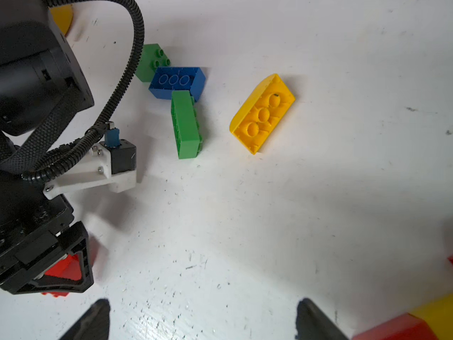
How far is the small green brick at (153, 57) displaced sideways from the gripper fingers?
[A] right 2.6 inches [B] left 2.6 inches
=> B
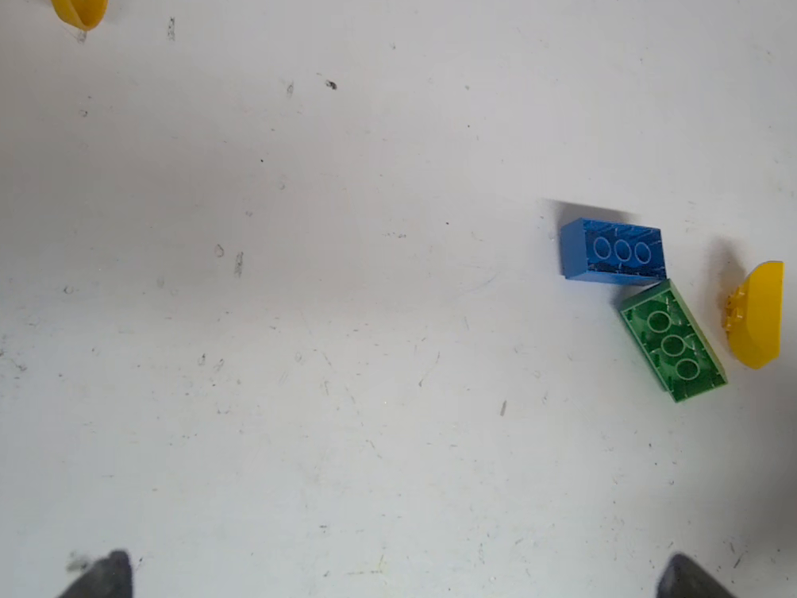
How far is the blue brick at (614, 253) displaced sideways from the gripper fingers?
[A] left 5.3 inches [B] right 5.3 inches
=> B
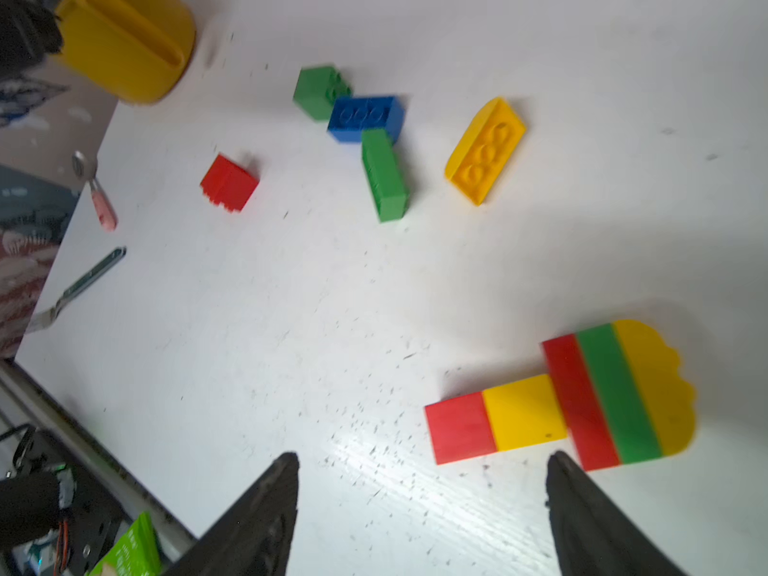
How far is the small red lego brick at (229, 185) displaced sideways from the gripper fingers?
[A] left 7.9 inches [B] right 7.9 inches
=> A
